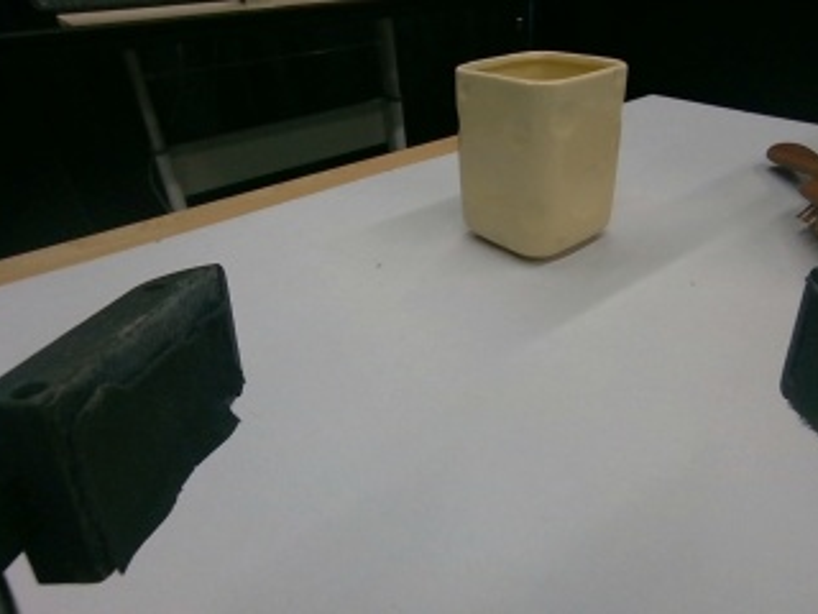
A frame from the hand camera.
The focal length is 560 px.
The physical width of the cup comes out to 9.8 centimeters.
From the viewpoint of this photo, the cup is 29.3 centimeters away.
